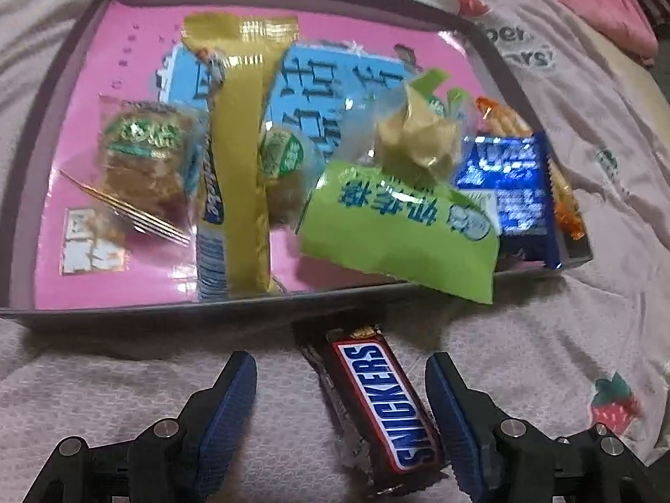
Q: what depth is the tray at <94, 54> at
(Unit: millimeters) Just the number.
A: 142
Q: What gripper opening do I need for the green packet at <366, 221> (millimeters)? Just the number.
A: 34
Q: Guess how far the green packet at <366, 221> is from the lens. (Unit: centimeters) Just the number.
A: 12.6
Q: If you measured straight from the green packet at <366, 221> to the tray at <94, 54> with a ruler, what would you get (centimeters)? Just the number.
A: 19.6
